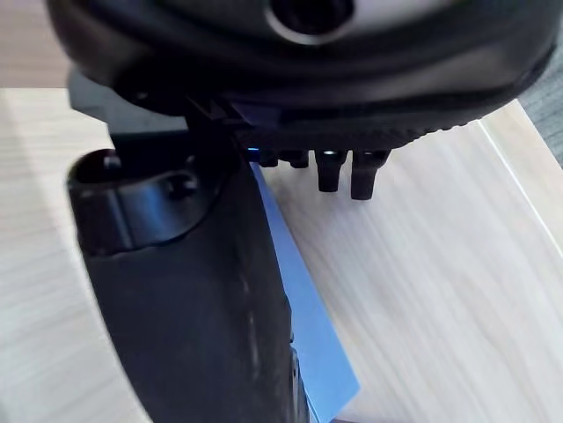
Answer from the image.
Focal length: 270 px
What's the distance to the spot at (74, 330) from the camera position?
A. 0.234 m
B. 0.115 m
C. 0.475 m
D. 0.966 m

A

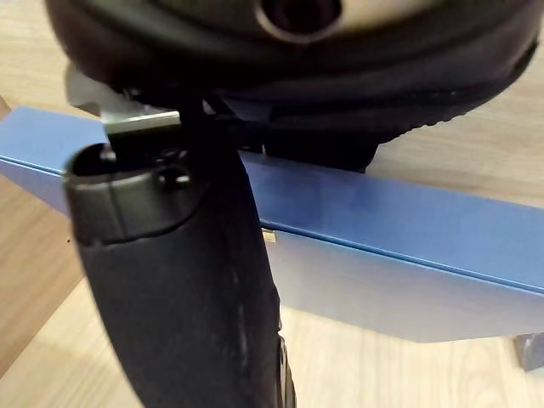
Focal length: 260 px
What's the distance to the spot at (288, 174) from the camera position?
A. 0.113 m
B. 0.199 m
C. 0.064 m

A

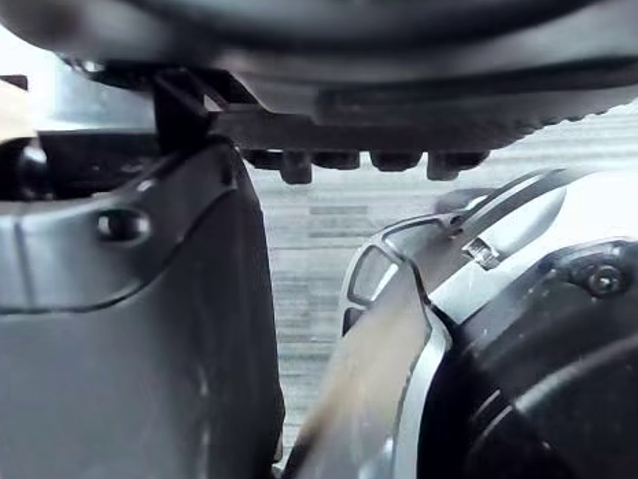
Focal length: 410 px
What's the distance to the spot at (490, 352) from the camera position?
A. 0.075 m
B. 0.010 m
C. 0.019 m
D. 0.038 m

A

